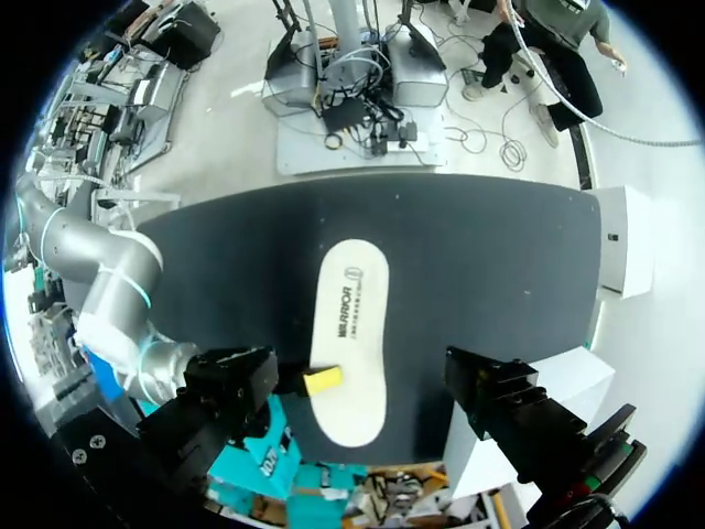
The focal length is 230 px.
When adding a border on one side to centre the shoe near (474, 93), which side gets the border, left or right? right
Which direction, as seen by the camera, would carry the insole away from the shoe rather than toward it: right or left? left
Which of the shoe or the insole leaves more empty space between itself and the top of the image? the insole
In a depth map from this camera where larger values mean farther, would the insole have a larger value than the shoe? no
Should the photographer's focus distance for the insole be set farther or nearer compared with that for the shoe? nearer
